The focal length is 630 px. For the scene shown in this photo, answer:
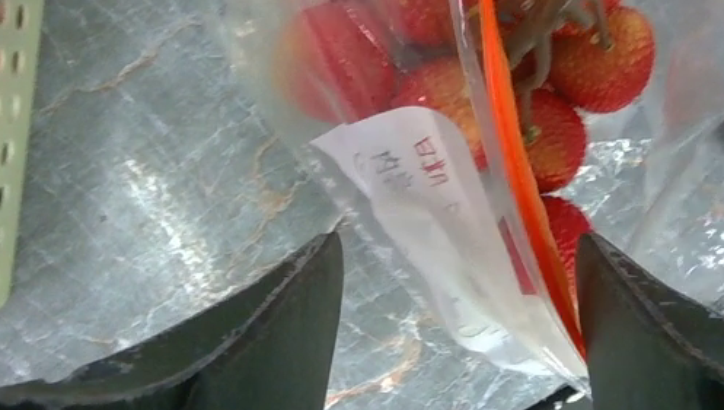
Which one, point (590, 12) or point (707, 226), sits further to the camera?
point (707, 226)

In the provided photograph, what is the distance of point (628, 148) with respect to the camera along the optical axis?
269 millimetres

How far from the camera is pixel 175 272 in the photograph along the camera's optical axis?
26.0cm

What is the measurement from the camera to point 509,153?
0.128 metres

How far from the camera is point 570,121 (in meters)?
0.178

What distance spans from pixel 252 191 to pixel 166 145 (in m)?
0.036

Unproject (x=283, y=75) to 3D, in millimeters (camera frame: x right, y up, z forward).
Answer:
(-30, 51, 251)

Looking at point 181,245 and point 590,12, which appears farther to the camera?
point 181,245

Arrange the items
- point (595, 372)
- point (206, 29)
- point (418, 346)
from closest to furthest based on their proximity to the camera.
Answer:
point (595, 372) → point (206, 29) → point (418, 346)

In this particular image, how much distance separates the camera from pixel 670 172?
27.3cm

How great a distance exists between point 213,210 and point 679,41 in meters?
0.214

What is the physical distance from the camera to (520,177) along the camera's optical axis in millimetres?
128

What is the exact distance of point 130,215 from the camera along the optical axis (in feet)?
0.837

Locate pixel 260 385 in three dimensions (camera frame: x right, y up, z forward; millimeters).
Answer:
(-14, -25, 92)

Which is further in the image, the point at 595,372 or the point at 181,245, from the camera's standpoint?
the point at 181,245

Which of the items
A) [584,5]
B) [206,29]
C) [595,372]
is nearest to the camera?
[595,372]

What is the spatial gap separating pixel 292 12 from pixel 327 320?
0.497 ft

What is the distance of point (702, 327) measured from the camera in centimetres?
8.4

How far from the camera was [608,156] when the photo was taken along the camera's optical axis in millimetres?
269

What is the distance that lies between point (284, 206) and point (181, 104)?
55 millimetres

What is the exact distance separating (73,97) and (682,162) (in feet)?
0.834

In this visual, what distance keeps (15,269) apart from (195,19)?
113 mm

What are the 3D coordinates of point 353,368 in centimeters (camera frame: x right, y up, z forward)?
(-0.3, -6.9, 27.4)
